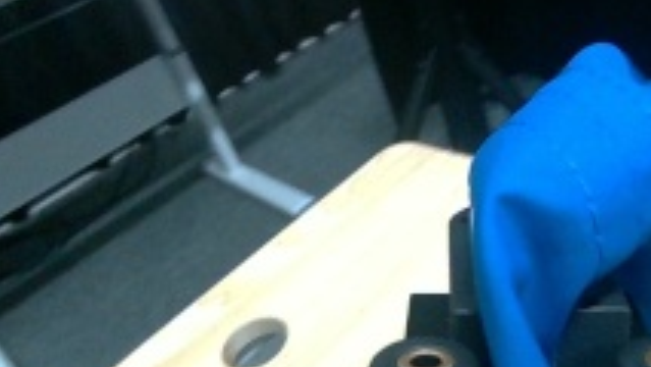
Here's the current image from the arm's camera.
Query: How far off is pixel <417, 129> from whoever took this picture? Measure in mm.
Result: 1585 mm.
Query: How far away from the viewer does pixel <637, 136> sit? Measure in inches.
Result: 3.1 in.
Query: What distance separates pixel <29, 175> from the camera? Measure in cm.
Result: 168.5 cm.
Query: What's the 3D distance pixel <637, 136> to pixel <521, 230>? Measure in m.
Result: 0.020 m.
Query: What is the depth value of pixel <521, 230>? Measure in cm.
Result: 7.7 cm.
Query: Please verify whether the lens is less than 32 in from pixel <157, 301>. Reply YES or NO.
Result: NO.
